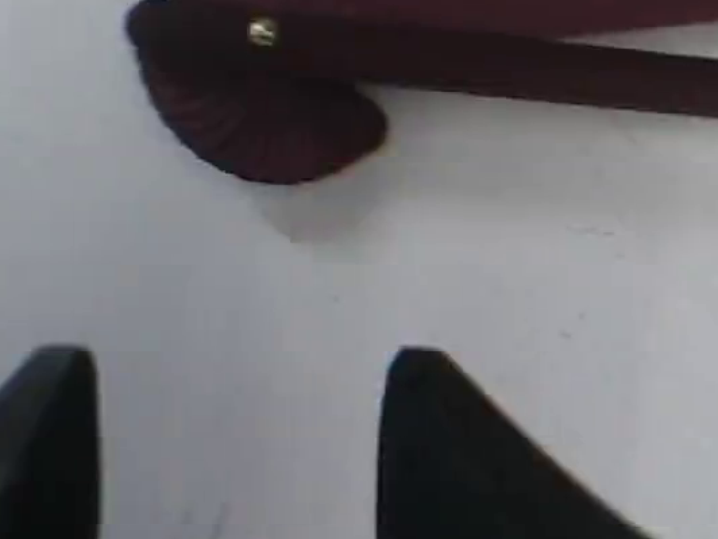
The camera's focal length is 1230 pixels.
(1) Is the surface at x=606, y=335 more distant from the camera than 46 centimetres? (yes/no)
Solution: no
